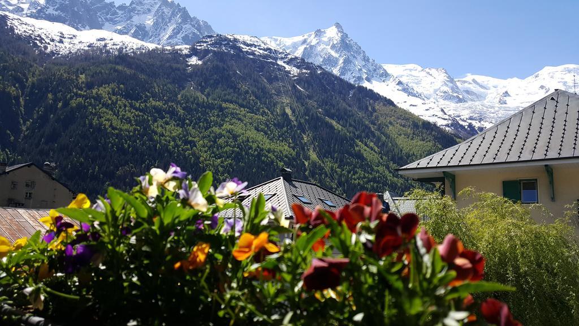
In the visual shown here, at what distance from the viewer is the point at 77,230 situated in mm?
1703

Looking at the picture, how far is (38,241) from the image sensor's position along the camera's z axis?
5.83 ft

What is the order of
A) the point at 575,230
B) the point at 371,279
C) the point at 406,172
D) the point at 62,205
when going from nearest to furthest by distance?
1. the point at 371,279
2. the point at 575,230
3. the point at 406,172
4. the point at 62,205

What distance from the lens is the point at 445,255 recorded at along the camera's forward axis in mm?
1034

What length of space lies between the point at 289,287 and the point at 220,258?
1.21ft

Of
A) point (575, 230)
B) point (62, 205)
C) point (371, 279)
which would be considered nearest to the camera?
point (371, 279)

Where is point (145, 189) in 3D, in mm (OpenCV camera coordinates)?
(-485, 89, 1548)

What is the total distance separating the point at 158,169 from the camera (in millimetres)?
1701

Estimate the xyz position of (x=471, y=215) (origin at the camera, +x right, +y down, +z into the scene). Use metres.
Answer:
(3.56, 1.03, 9.01)

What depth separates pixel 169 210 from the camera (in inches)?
54.6

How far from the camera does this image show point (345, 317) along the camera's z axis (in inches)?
44.3

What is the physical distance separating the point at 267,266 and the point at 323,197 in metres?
25.7

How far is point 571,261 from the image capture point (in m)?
7.88

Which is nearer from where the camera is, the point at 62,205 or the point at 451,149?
the point at 451,149

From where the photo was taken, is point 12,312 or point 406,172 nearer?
point 12,312

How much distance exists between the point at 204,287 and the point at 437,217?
24.1 ft

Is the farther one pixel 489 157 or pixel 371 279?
pixel 489 157

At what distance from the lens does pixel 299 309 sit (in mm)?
1190

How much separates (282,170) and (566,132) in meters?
16.7

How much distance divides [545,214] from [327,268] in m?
11.5

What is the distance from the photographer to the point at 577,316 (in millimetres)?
7414

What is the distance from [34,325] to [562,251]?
848cm

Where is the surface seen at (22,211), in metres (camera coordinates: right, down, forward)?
(-4.32, 0.79, 7.43)
